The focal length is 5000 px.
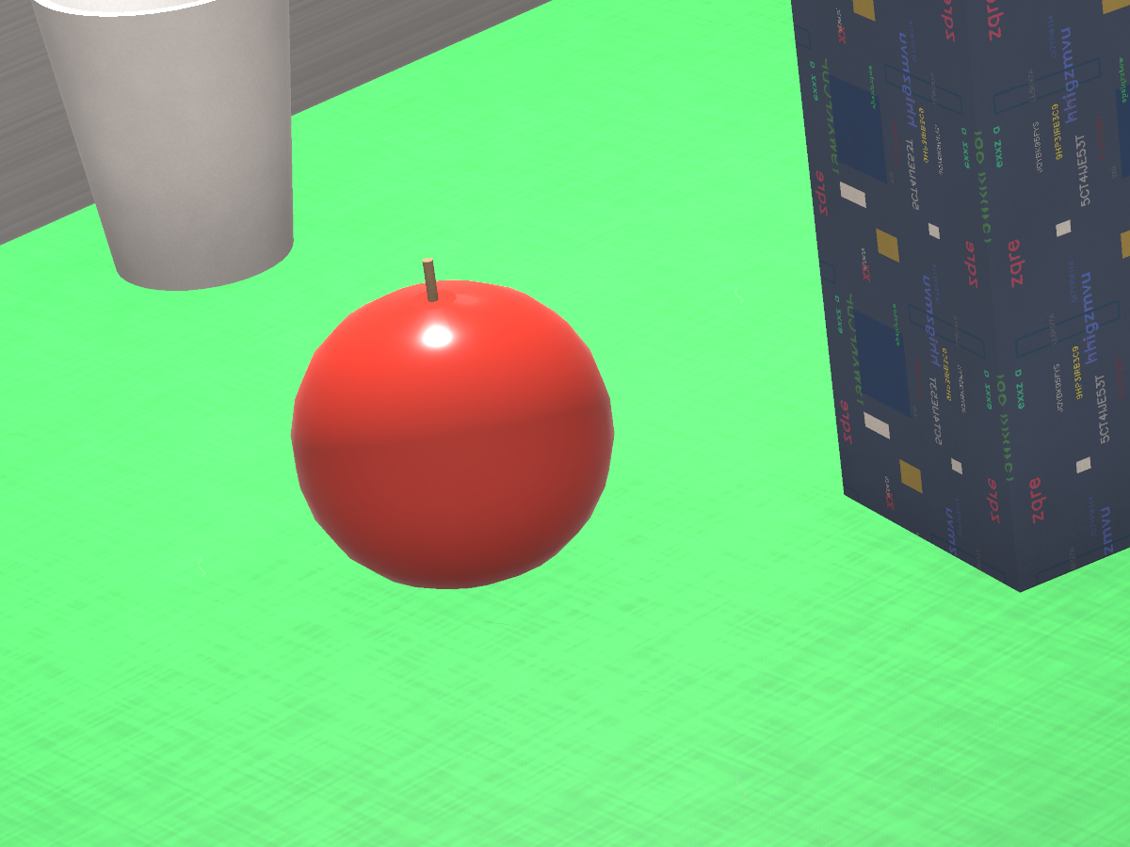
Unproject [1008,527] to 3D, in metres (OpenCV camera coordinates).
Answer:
(0.101, 0.024, 1.142)

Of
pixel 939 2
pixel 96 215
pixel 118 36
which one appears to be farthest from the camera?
pixel 96 215

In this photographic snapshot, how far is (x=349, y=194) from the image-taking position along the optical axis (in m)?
1.416

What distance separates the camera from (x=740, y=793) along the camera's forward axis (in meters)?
1.080

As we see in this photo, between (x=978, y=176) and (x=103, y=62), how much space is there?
1.037ft

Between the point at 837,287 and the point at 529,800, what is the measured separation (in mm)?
159

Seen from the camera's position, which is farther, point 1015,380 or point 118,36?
point 118,36

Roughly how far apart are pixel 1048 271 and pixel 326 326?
0.273m

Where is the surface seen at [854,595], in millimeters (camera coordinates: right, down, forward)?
(67, 40, 1157)

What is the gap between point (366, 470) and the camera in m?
1.148

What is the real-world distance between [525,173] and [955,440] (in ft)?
0.959

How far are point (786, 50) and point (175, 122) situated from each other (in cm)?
22.0

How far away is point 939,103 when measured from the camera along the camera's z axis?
43.64 inches

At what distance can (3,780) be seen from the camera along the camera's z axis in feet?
3.693

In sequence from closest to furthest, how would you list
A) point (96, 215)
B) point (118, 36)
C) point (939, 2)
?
1. point (939, 2)
2. point (118, 36)
3. point (96, 215)

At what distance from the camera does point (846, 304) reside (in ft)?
3.848

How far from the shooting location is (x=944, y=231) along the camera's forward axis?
44.27 inches

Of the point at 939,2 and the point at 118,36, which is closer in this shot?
the point at 939,2

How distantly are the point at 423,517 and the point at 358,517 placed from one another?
0.017 m

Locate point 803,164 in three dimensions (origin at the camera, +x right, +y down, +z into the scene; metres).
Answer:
(0.067, -0.072, 1.396)

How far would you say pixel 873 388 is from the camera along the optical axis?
117.5 centimetres

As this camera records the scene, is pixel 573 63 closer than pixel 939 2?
No

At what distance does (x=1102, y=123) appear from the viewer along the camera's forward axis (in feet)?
3.665
